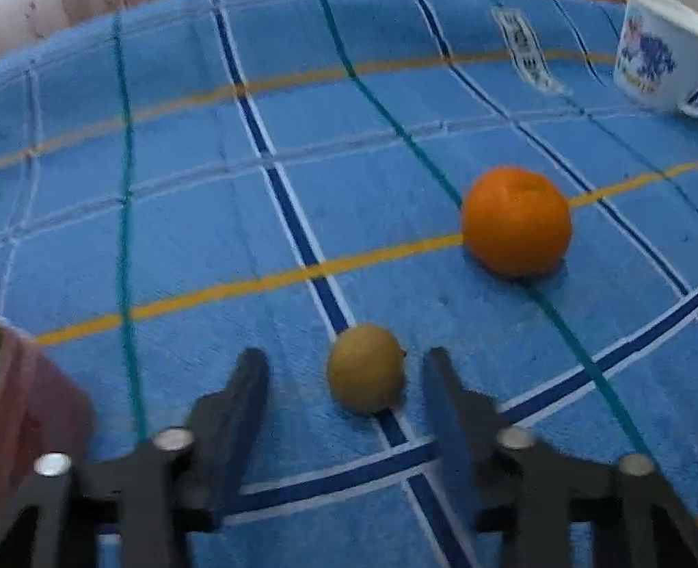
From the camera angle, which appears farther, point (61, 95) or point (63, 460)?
point (61, 95)

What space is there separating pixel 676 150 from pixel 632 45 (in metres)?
0.106

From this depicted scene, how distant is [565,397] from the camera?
5.12 inches

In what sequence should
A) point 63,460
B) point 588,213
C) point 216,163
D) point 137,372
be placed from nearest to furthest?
point 63,460, point 137,372, point 588,213, point 216,163

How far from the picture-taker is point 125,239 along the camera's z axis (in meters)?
0.176

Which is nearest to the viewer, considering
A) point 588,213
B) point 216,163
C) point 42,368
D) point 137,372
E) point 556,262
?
point 42,368

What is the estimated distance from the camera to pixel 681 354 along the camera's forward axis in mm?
135

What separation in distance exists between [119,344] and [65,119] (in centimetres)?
19.5

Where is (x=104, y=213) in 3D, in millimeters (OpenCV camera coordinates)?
(-126, -35, 187)

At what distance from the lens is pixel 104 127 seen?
231 mm

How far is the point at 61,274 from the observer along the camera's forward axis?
0.163 meters

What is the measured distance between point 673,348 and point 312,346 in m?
0.151

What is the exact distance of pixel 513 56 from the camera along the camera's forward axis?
0.285m

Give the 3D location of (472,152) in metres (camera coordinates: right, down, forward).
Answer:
(0.069, -0.072, 0.216)

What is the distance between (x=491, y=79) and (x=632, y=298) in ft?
0.657

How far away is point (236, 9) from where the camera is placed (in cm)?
24.5

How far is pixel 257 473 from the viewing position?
0.117 metres

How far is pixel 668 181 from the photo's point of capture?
0.205 meters

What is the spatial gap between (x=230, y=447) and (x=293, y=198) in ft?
0.436

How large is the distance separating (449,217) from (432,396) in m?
0.100

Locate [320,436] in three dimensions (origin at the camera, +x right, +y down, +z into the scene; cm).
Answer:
(-0.9, 4.8, 12.6)

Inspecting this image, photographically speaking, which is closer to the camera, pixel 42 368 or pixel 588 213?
pixel 42 368

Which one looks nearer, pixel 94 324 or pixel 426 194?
pixel 94 324
